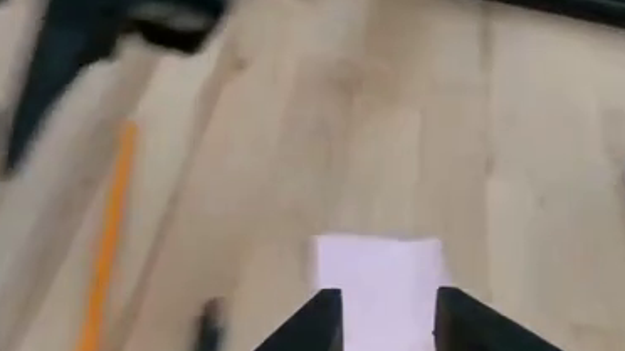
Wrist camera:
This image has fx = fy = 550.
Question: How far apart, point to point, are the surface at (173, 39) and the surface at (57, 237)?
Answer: 0.129 m

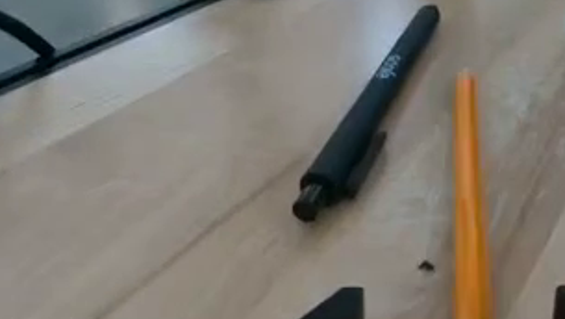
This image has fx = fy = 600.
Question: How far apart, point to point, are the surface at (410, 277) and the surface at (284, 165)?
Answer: 0.058 m

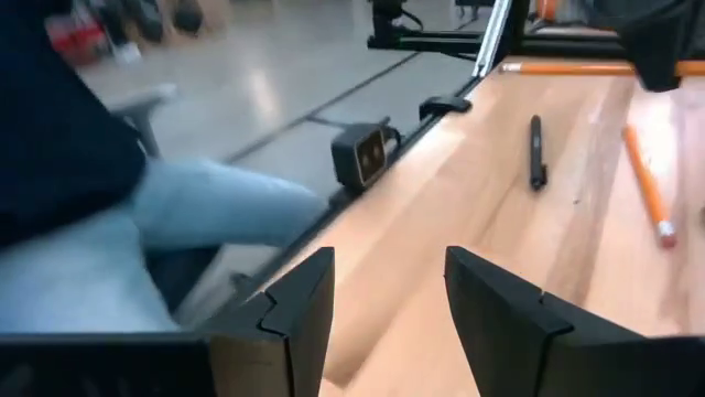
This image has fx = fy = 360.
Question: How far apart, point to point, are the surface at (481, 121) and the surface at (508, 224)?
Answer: 0.183 m

